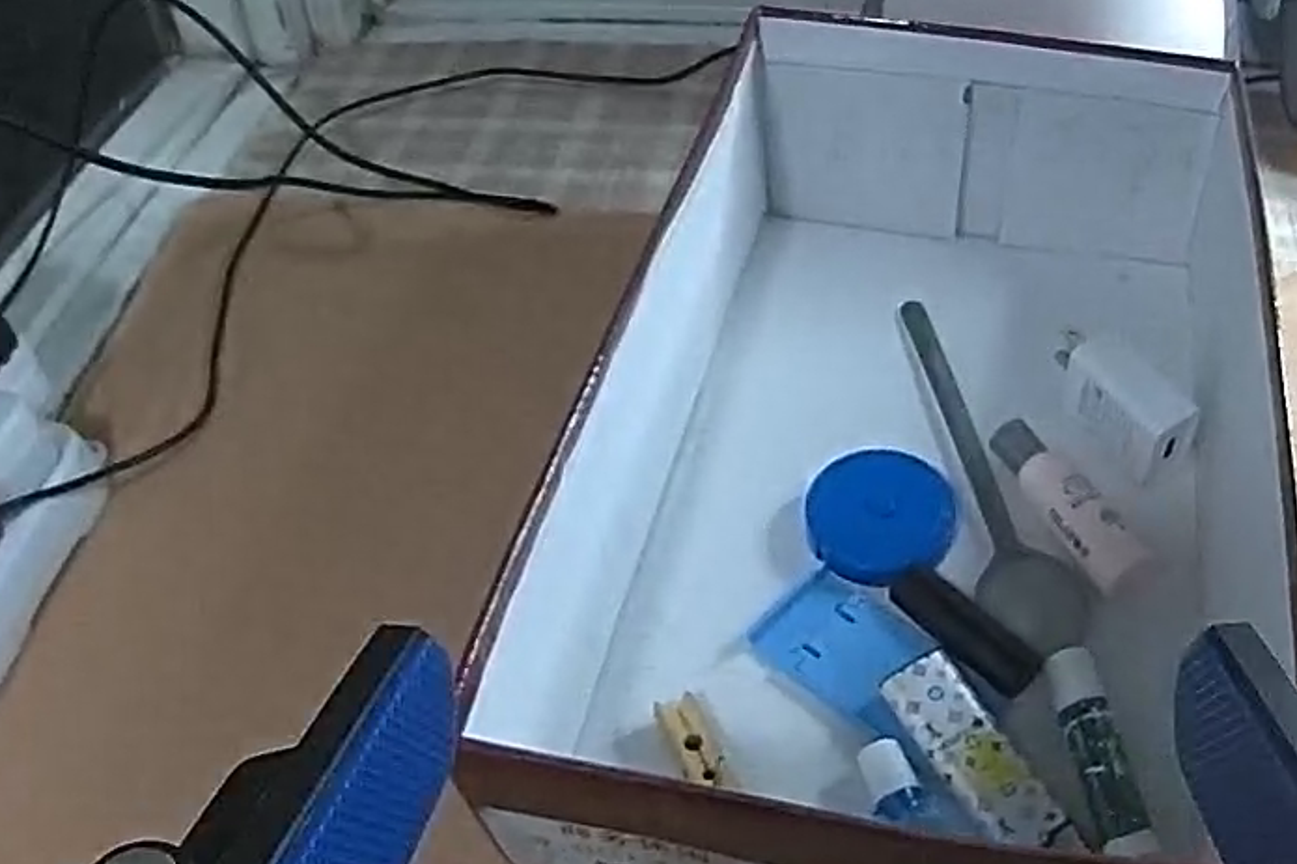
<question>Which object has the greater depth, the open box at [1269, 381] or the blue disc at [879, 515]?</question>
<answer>The blue disc</answer>
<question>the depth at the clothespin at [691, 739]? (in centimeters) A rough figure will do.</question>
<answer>32 centimeters</answer>
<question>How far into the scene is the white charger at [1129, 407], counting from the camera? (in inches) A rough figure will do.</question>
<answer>15 inches</answer>
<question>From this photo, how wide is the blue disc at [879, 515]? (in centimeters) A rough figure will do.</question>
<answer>5 centimeters</answer>
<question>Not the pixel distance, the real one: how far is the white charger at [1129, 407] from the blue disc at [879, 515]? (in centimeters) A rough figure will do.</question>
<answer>9 centimeters</answer>
